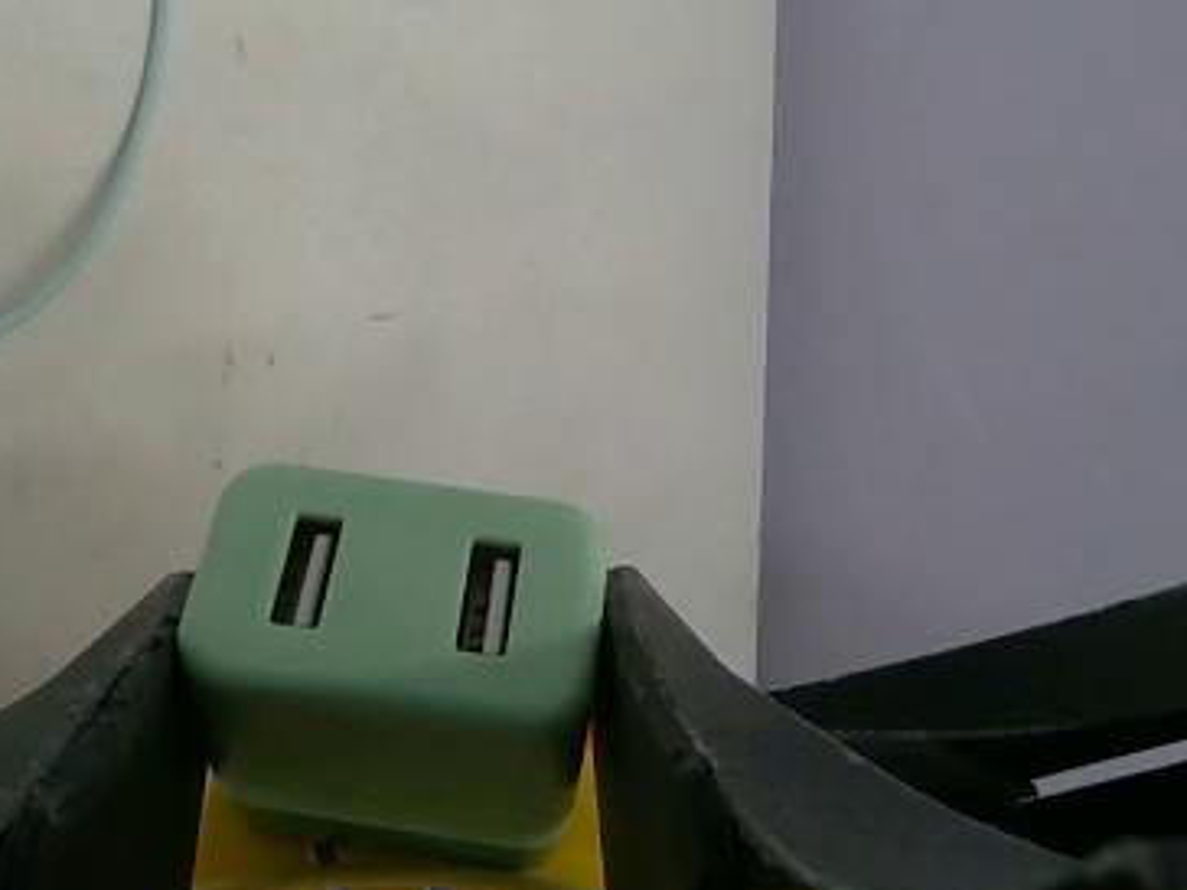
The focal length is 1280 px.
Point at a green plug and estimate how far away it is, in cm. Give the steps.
Pixel: (386, 634)
Endpoints: (179, 636), (593, 692)
Size in the image = sqrt((593 - 179)^2 + (692 - 636)^2) = 418 px
True size ≈ 3.9 cm
Distance from the camera = focal length * true size / size in the image = 1280 * 3.9 / 418 = 11.9 cm
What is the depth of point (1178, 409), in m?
0.647
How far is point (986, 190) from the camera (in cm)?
67.4
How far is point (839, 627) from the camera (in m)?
0.737
